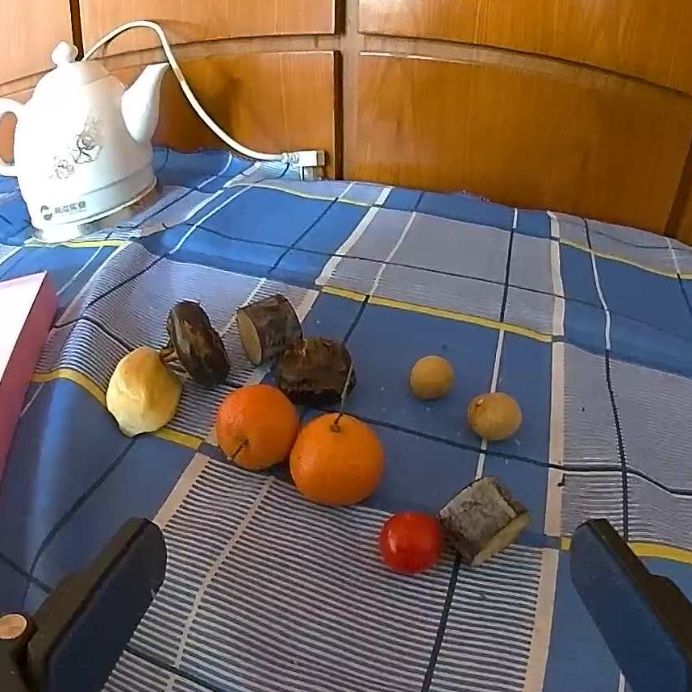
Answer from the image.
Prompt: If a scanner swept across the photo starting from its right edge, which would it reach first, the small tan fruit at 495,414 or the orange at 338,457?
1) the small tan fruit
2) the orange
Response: 1)

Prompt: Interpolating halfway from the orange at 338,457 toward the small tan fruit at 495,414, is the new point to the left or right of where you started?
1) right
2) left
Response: 1)

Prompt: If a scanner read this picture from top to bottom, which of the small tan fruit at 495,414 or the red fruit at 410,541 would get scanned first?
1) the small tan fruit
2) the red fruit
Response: 1)

